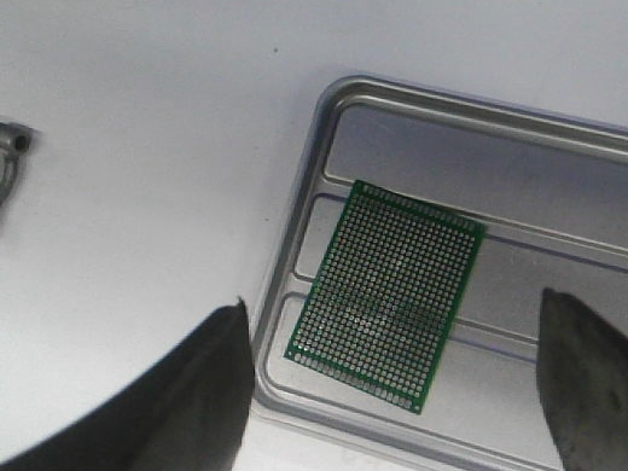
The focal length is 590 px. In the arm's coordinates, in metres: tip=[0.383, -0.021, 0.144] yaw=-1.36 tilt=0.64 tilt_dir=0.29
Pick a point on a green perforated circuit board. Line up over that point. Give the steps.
Green perforated circuit board: pixel (382, 303)
Spot straight below the gripper: (415, 348)
Offset right in the picture ≈ -0.013 m
Offset up in the picture ≈ 0.018 m
Picture right, in the arm's axes = (cos(yaw), sin(yaw)) = (cos(-1.36), sin(-1.36)) = (0.209, -0.978)
Picture up, in the arm's axes = (-sin(yaw), cos(yaw)) = (0.978, 0.209)
Move = offset right × picture right + offset up × picture up = -0.013 × (0.209, -0.978) + 0.018 × (0.978, 0.209) = (0.015, 0.016) m
New position = tip + move = (0.383, -0.021) + (0.015, 0.016) = (0.398, -0.005) m
Distance to move = √(0.015² + 0.016²) = 0.022 m
Lined up to begin with (within 0.02 m)? 0.022 ≥ 0.02, so no
